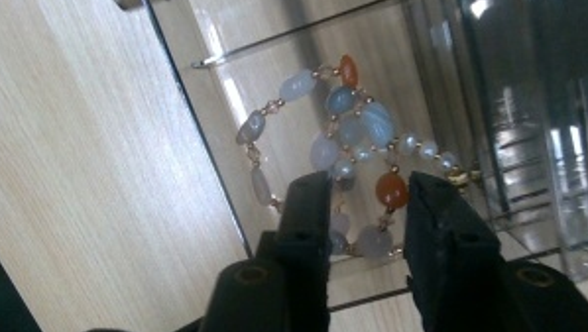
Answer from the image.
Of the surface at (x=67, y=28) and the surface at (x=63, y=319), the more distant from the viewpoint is the surface at (x=63, y=319).
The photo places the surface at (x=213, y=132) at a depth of two hundred six millimetres.
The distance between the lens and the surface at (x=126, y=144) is two hundred ten millimetres.
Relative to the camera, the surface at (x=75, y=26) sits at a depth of one hundred ninety-nine millimetres.
